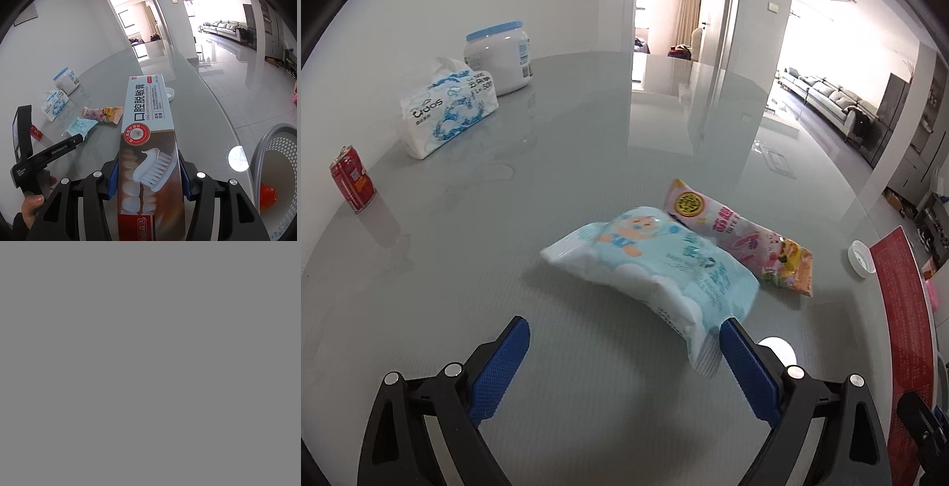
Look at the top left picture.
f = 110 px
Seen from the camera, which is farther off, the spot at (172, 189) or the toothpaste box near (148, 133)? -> toothpaste box near (148, 133)
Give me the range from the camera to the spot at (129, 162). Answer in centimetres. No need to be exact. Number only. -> 9
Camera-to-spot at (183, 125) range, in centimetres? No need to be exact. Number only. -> 18
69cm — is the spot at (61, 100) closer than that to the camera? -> yep
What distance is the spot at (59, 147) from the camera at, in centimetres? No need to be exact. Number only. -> 14
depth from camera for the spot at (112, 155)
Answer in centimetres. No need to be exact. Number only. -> 19
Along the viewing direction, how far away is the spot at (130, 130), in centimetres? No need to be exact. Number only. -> 11
